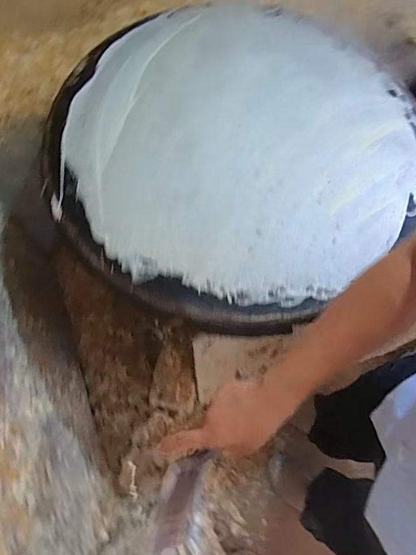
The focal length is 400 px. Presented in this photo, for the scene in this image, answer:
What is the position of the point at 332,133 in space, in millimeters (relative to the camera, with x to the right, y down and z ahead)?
(215, -248, 661)

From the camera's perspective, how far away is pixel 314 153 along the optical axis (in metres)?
0.64

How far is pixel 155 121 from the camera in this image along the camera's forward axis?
643 mm

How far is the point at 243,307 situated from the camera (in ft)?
1.80

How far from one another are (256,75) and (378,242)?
360mm

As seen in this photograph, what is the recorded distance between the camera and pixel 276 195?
1.976 ft

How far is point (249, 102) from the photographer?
25.95 inches

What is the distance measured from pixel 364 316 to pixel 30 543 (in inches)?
22.54

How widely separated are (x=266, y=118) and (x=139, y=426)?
87.9cm

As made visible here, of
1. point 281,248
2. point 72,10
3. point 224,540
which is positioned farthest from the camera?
point 224,540

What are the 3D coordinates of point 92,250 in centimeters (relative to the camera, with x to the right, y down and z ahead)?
(-16.8, -4.2, 58.0)

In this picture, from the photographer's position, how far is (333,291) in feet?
1.83

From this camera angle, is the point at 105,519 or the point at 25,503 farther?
the point at 105,519

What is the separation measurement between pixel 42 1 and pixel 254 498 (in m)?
1.36

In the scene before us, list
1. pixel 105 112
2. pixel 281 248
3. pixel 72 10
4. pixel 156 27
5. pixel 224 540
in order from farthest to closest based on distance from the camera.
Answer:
pixel 224 540 → pixel 72 10 → pixel 156 27 → pixel 105 112 → pixel 281 248

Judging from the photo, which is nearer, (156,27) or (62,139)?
(62,139)

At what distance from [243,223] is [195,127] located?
188 millimetres

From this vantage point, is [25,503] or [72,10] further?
[72,10]

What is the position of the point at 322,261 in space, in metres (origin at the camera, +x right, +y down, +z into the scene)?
(0.167, -0.025, 0.568)

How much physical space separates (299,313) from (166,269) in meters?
0.20

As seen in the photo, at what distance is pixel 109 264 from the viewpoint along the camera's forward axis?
572 mm

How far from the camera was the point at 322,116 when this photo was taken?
0.68m

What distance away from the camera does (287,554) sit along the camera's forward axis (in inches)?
45.10
